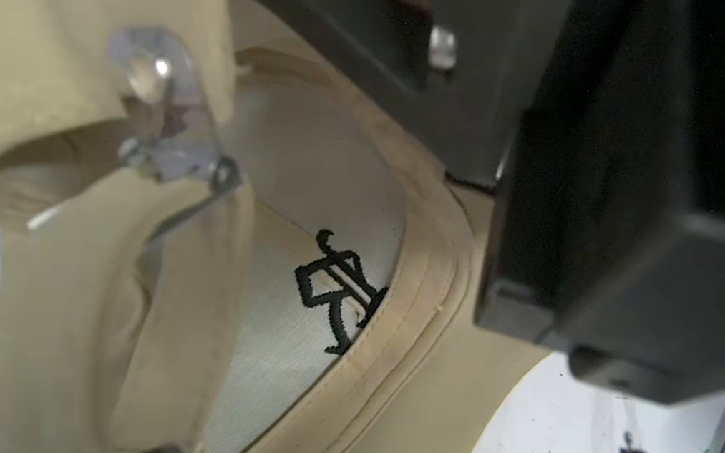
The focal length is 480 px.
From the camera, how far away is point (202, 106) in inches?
2.77

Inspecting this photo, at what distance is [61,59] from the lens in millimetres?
71

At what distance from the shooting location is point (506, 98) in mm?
63

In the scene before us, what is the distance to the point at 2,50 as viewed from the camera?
7.1cm

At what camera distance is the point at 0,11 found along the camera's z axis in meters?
0.070

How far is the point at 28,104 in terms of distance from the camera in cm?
7.2

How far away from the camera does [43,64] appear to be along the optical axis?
0.234ft
